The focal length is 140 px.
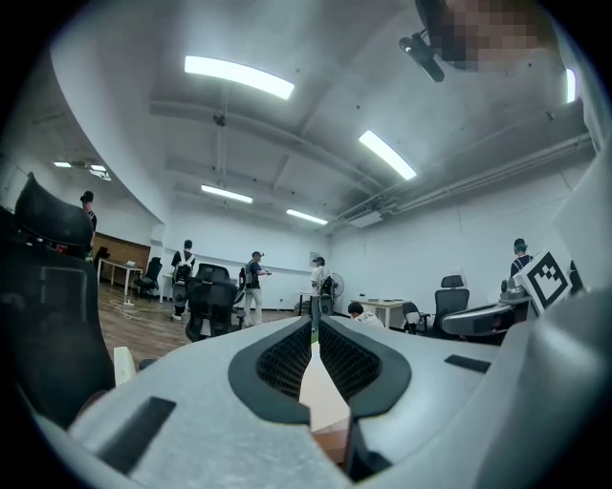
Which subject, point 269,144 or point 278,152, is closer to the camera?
point 269,144

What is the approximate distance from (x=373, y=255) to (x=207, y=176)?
486.5 cm

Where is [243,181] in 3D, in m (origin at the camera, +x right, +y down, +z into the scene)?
(-1.743, -1.617, 3.332)

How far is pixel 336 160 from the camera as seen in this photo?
8.900ft

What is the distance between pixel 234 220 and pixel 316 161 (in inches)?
122.50

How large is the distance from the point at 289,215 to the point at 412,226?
3643 millimetres

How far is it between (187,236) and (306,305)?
4113 millimetres

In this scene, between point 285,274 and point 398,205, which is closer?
point 398,205

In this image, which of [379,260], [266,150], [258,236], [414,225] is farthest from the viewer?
[258,236]

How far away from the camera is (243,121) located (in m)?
1.903

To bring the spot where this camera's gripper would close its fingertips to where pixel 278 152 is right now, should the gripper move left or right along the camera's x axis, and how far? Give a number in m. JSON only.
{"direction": "left", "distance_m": 0.684}

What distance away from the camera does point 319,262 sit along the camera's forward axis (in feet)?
10.320

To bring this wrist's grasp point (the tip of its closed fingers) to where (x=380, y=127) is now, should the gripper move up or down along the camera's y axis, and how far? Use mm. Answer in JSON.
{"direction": "up", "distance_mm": 2140}

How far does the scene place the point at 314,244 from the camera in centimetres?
542.1

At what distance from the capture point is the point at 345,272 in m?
4.723

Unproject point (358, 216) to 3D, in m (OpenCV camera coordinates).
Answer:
(1.253, -0.773, 3.759)

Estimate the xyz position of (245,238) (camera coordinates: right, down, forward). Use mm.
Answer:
(-2071, -208, 4287)

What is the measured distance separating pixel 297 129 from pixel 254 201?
2.526 metres

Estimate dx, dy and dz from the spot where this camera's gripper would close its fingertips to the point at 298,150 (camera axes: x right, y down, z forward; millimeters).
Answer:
(-245, -1815, 2294)

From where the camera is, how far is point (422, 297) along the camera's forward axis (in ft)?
8.341

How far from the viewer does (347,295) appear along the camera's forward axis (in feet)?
14.458

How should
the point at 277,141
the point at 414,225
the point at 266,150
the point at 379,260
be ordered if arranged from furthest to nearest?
the point at 379,260, the point at 414,225, the point at 266,150, the point at 277,141

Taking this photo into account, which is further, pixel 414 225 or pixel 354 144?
pixel 414 225

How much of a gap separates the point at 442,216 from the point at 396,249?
1.335 m

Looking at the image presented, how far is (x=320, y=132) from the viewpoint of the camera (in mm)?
2252

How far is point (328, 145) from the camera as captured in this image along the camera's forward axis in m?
2.518

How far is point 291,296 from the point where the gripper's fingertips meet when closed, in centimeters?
492.4
